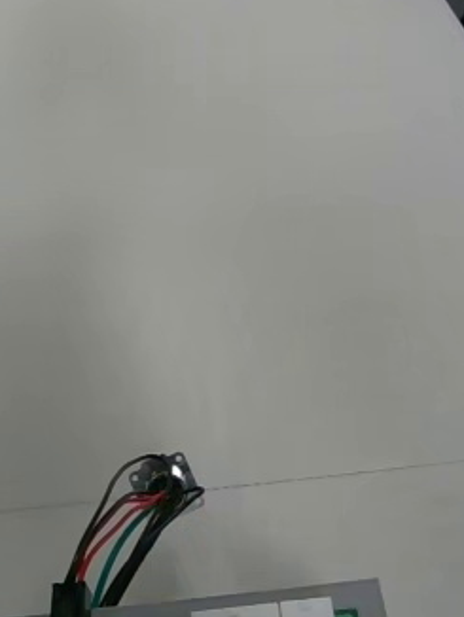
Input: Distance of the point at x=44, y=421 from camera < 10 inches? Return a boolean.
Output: false
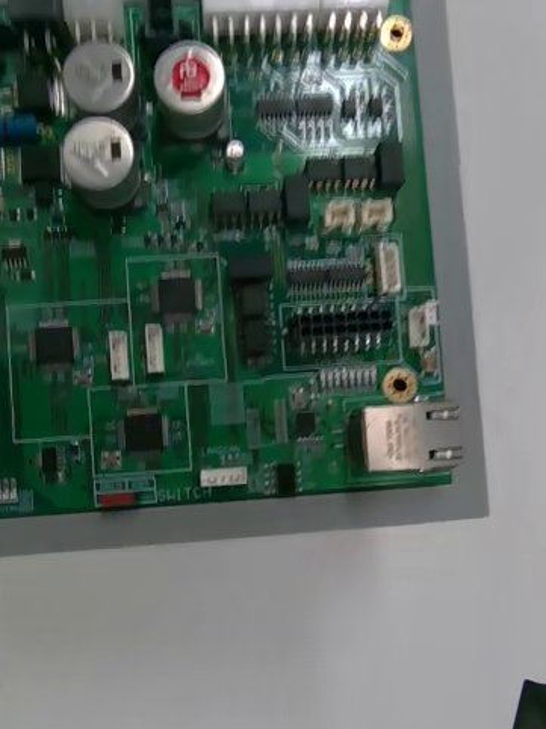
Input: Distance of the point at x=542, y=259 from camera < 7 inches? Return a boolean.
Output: false
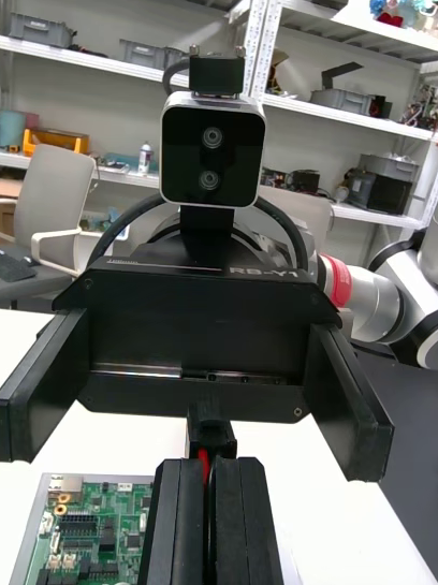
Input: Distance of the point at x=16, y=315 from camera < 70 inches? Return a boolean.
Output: true
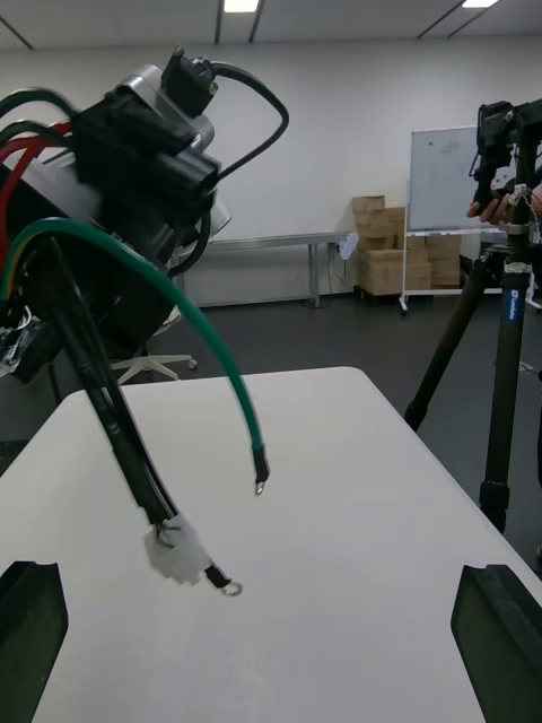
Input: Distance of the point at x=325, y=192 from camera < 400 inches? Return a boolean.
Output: true
